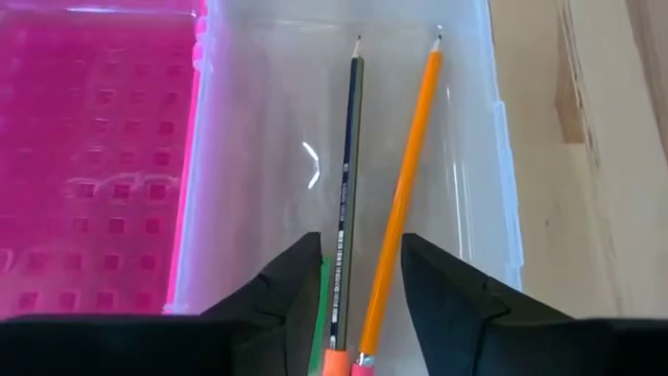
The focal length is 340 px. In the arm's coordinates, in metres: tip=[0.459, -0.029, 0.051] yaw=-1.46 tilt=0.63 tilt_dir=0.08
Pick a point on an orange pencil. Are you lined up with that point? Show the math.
Orange pencil: pixel (377, 313)
Spot straight below the gripper: (355, 263)
Error right in the picture ≈ 0.009 m
Error up in the picture ≈ -0.023 m
Picture right, in the arm's axes = (cos(yaw), sin(yaw)) = (cos(-1.46), sin(-1.46)) = (0.111, -0.994)
Picture up, in the arm's axes = (-sin(yaw), cos(yaw)) = (0.994, 0.111)
Move = error right × picture right + error up × picture up = 0.009 × (0.111, -0.994) + (-0.023) × (0.994, 0.111) = (-0.022, -0.011) m
Target = tip + move = (0.459, -0.029) + (-0.022, -0.011) = (0.437, -0.040) m
Distance to move = √((-0.022)² + (-0.011)²) = 0.025 m
Lined up (within 0.02 m)? 0.025 ≥ 0.02, so no
